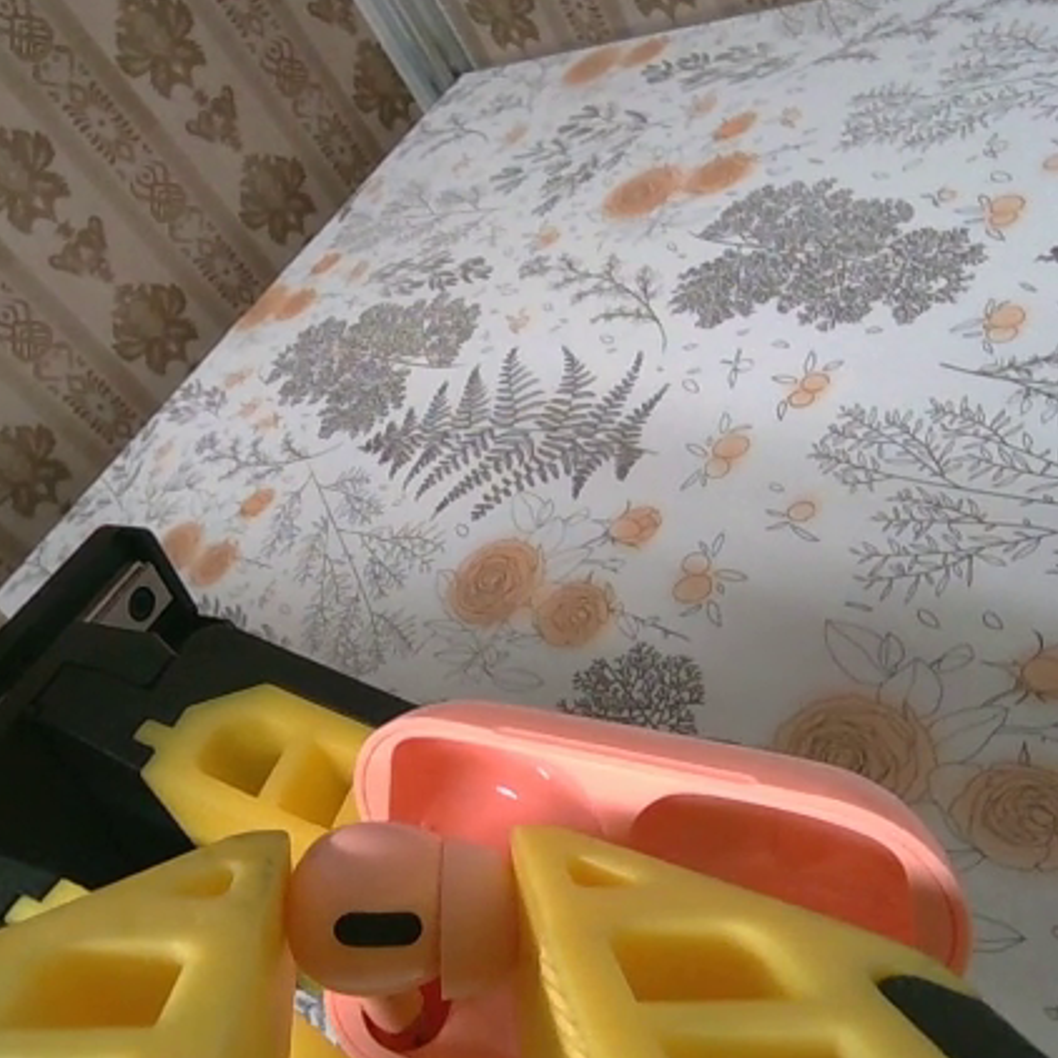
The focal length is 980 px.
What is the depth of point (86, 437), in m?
0.71
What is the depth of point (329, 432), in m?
0.52
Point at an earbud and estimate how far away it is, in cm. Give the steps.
Position in the image: (399, 911)
Edge pixels: (321, 838), (485, 986)
Apparent size = √((485 - 321)² + (986 - 838)²) = 221 px
Actual size ≈ 1.9 cm
Distance = focal length × actual size / apparent size = 980 × 1.9 / 221 = 8.4 cm
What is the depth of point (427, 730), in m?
0.10
